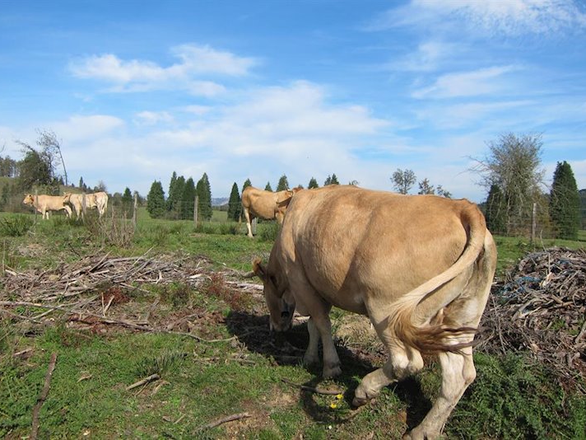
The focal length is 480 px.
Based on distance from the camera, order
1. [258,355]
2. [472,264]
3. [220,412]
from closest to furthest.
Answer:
1. [472,264]
2. [220,412]
3. [258,355]

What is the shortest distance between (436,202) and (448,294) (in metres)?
0.87

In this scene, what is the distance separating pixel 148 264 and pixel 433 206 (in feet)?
22.1

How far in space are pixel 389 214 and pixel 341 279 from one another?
2.67 feet

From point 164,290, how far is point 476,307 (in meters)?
5.48

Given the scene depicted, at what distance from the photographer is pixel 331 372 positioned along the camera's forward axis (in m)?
5.56

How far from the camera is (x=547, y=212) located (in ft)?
103

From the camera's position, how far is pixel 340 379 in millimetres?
5589

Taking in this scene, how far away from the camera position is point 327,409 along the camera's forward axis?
197 inches

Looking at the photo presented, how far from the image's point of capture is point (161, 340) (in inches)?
249

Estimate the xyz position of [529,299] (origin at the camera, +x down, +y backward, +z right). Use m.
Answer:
(1.26, -7.47, 3.76)

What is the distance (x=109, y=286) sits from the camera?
26.1 feet

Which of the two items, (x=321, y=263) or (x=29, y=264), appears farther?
(x=29, y=264)

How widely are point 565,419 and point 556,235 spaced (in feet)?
88.0

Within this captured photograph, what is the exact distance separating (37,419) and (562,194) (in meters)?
37.3

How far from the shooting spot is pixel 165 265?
952 centimetres

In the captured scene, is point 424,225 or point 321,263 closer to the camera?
point 424,225

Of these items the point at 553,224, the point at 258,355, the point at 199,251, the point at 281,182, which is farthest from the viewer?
the point at 281,182

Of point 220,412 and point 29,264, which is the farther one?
point 29,264

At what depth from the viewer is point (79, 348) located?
597 cm

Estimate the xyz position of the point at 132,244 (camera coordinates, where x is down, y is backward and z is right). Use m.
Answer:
(0.64, -12.68, -4.22)

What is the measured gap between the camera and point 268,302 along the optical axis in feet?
22.5

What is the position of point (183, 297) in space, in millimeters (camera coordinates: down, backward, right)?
(1288, -7925, -1803)
